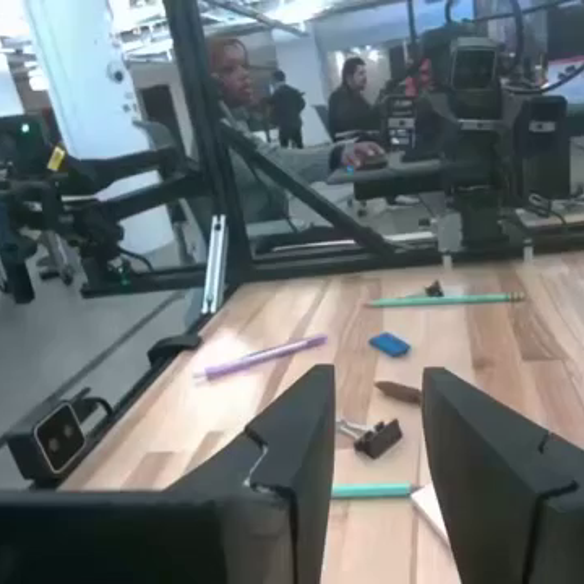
> From the camera, how far is the teal pen at [390, 489]? Tell me briefly.
Looks like 0.341 meters.
> In the gripper frame, what is the left/right and up/down move toward the teal pen at [390, 489]? Tell me briefly.
Adjust 0.029 meters right and 0.181 meters down.
